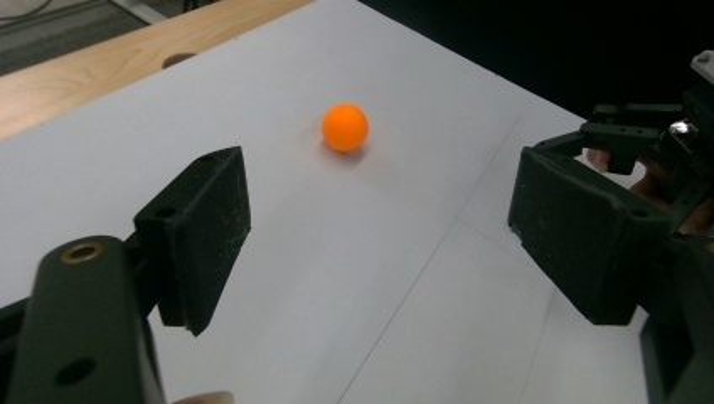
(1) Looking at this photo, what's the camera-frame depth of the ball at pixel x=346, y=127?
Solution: 29.7 cm.
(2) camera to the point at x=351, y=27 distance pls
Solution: 46.3 cm.
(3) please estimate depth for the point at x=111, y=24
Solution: 151.7 cm.
